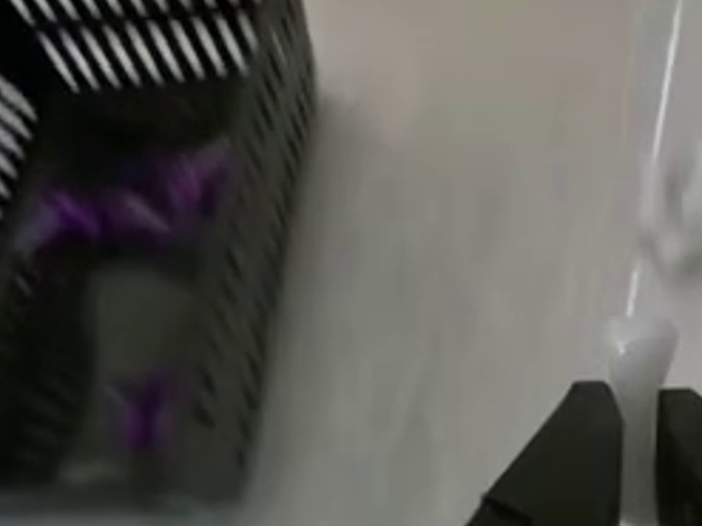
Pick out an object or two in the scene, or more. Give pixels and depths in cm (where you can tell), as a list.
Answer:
- black basket [7, 234]: 28.2 cm
- white trinket [635, 351]

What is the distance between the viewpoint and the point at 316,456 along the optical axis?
22.2cm

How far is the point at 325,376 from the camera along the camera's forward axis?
231 mm

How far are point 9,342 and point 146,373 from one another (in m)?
0.043

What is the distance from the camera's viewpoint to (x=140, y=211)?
27.2cm

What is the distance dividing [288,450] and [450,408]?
0.040 meters

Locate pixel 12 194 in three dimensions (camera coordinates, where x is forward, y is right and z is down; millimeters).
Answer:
(288, -93, -19)

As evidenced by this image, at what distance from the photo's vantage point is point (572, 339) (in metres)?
0.213

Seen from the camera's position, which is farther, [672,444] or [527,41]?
[527,41]

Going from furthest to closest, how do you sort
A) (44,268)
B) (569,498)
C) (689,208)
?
1. (44,268)
2. (689,208)
3. (569,498)

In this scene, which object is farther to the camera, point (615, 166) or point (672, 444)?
point (615, 166)

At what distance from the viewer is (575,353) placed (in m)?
0.211

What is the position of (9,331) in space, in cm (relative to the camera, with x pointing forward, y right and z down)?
(26.9, -8.8, 1.8)

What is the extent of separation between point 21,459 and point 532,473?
0.194 m

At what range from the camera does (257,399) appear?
23.0 cm

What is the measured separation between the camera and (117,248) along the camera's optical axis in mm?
271

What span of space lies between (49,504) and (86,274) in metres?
0.084

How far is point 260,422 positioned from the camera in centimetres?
23.1
